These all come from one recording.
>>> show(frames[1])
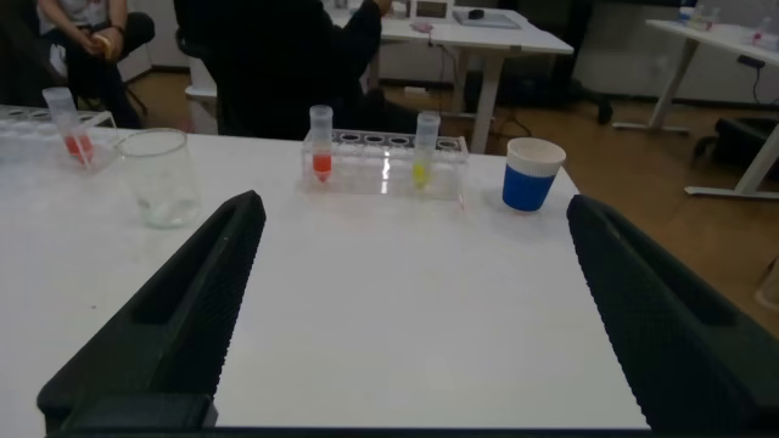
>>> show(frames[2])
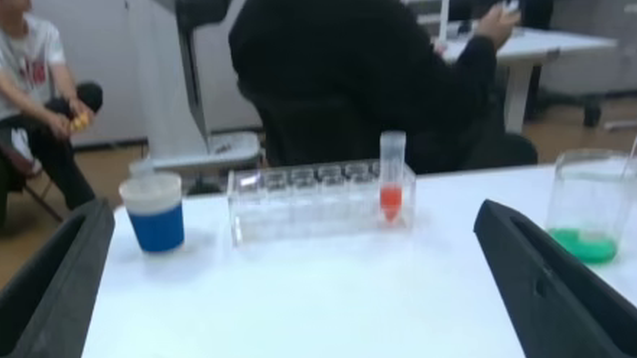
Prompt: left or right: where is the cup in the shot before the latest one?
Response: right

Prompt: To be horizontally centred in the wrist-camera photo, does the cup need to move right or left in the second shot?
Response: right

